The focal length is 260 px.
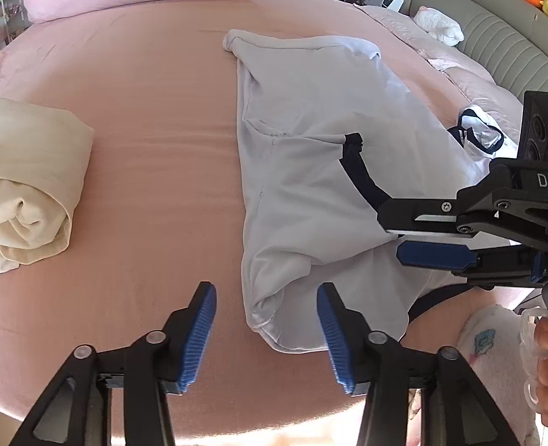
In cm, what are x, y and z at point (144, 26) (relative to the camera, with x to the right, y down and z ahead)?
(-27.4, -42.0, 37.8)

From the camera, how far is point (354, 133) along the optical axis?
8.48 inches

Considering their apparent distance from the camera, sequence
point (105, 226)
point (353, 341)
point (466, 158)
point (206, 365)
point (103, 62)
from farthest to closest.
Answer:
point (103, 62)
point (466, 158)
point (105, 226)
point (206, 365)
point (353, 341)

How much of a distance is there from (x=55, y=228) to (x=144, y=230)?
0.231 feet

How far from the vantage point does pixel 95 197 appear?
0.174m

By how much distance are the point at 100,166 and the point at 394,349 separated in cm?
24.7

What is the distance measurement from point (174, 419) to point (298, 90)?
33.9 centimetres

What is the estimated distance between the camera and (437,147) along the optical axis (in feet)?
0.819

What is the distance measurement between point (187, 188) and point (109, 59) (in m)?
0.326

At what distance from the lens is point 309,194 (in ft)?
0.596

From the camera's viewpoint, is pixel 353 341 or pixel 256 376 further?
pixel 256 376

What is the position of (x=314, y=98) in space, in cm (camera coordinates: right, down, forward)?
(4.9, -14.8, 27.8)

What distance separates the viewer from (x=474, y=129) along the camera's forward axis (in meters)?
0.336

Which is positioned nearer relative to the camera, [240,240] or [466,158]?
[240,240]

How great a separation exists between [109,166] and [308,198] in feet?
0.577

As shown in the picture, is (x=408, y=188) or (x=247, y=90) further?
(x=247, y=90)

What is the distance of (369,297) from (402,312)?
29 mm

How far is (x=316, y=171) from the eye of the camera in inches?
7.60

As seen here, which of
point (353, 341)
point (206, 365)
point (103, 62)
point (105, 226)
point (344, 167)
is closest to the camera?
point (353, 341)

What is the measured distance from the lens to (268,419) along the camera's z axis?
4.90 inches

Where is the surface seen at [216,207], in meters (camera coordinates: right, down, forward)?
(-0.044, -0.012, 0.192)

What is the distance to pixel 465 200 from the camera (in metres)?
0.107

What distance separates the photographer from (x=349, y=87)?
1.009ft
